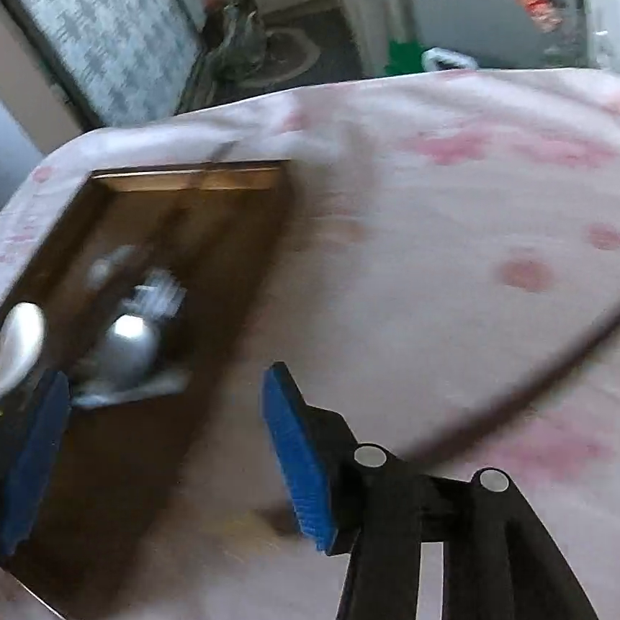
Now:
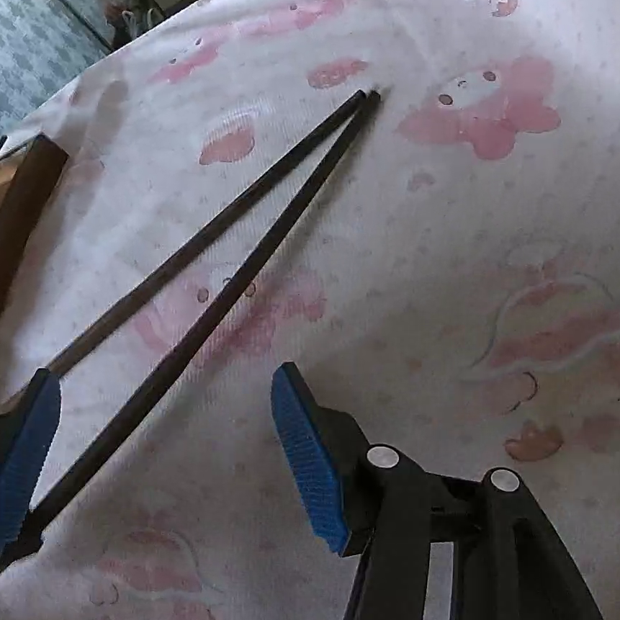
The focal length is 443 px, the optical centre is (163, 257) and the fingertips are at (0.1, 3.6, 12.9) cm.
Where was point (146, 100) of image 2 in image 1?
[406, 170]
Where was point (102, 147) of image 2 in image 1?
[362, 205]
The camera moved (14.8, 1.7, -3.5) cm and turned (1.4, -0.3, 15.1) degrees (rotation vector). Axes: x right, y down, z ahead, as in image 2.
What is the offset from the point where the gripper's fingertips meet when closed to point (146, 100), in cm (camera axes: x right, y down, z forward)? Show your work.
In image 1: (406, 170)
Lens distortion: too large to triangulate
Depth ≈ 28.0 cm
Right of the camera ≈ -1.1 cm
Down from the camera ≈ -10.4 cm
From the fingertips = (right, down, depth) - fingertips = (-1.1, -10.4, 28.0) - (0.1, 3.6, 12.9) = (-1.2, -14.0, 15.1) cm
Would closing now pinch that exact spot? no
